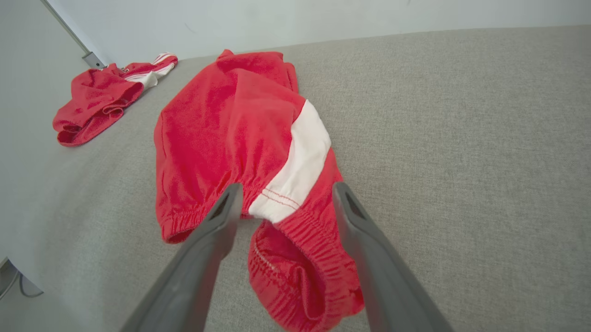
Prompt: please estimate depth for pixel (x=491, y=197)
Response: 14.5 centimetres

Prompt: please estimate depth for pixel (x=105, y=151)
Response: 31.2 centimetres

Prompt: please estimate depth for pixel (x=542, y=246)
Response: 12.3 centimetres

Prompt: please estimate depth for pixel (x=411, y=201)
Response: 15.8 centimetres

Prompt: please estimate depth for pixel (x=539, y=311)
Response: 10.9 centimetres

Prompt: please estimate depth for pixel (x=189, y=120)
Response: 21.5 centimetres

